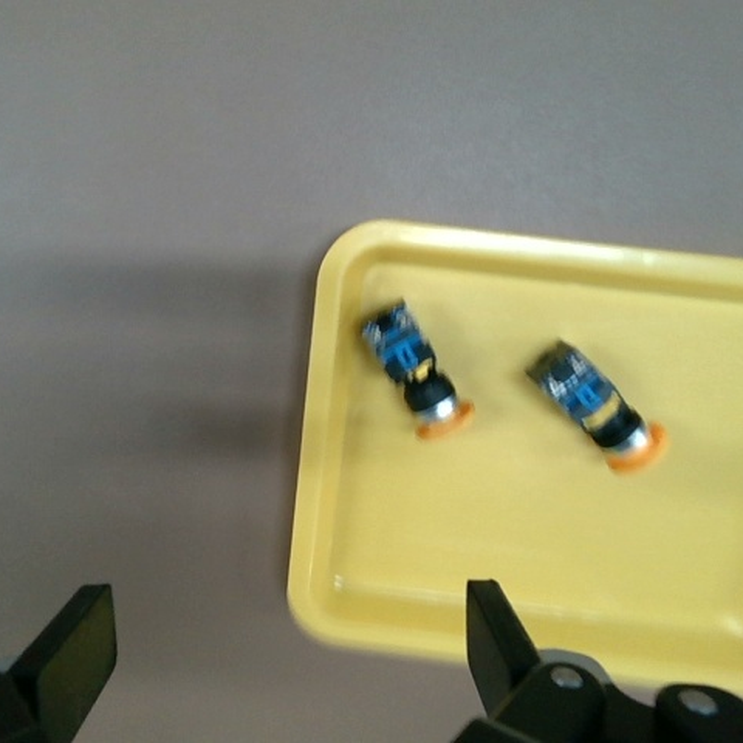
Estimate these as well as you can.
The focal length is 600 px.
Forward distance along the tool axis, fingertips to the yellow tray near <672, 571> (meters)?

0.210 m

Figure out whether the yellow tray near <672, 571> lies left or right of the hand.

Right

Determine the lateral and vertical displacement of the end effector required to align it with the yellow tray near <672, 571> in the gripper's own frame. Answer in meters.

0.235 m right / 0.094 m down

